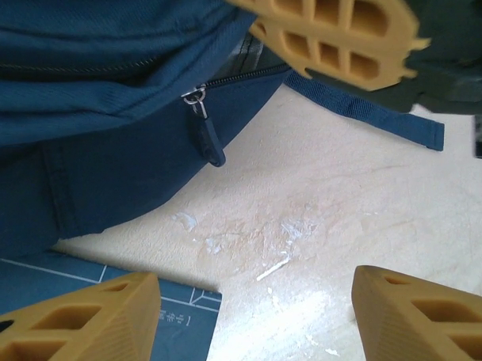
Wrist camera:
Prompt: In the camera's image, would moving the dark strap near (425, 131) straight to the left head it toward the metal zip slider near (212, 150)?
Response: Yes

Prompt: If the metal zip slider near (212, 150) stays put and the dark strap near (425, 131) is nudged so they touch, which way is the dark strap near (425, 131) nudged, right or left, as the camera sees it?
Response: Left

